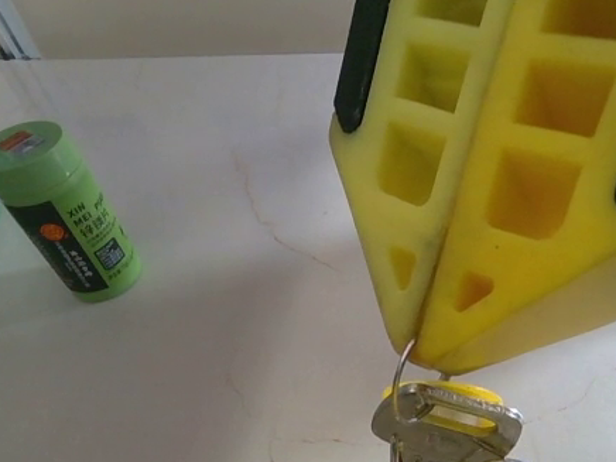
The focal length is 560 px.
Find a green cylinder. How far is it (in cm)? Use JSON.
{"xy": [31, 163], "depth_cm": 29.5}
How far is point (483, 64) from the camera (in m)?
0.07
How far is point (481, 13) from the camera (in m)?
0.08
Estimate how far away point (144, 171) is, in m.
0.47
